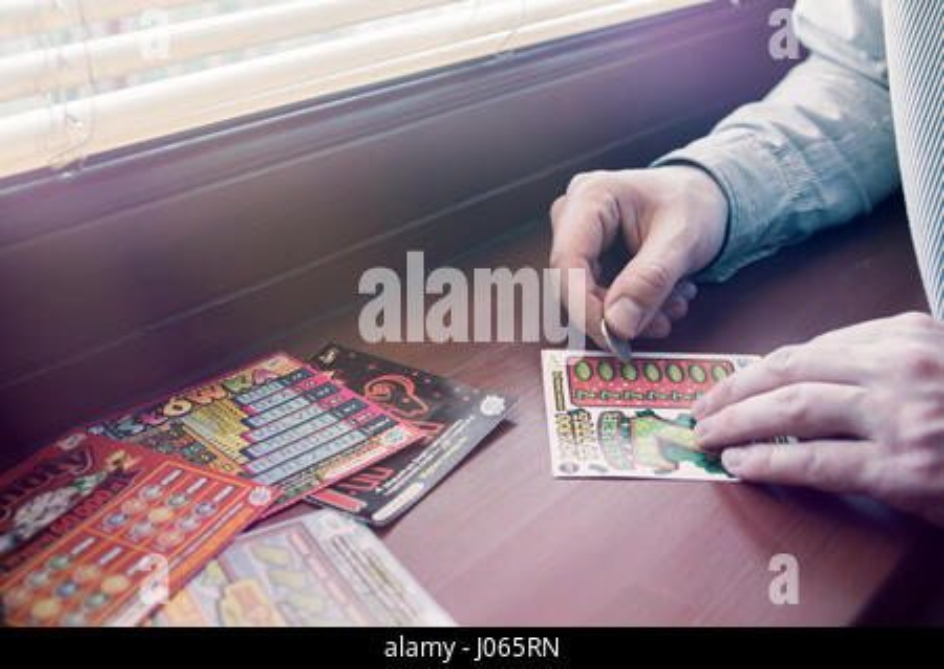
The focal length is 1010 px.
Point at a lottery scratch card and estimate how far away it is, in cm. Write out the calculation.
Position in the image: (269, 428)
Endpoints: (89, 428), (420, 433)
Span in pixels = √((420 − 89)² + (433 − 428)²) = 331 px
Actual span ≈ 14.5 cm
Depth = focal length × actual span / span in pixels = 1010 × 14.5 / 331 = 44.2 cm
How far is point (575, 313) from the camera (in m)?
0.506
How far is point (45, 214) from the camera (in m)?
0.425
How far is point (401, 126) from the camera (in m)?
0.531
